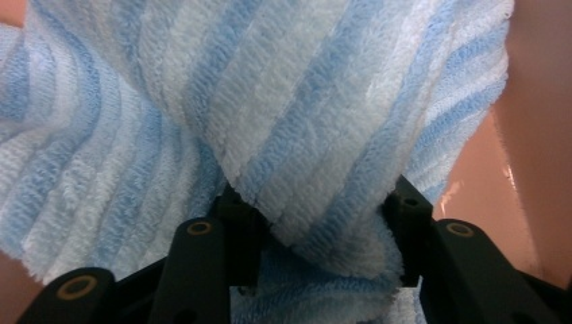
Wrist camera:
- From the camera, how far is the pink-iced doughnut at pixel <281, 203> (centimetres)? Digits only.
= No pink-iced doughnut visible.
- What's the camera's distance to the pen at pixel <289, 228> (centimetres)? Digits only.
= Not in frame.
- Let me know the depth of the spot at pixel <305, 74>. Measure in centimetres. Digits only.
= 9.3
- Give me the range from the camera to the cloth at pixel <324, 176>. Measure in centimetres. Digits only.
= 7.8
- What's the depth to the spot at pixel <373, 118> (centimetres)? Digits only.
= 7.9
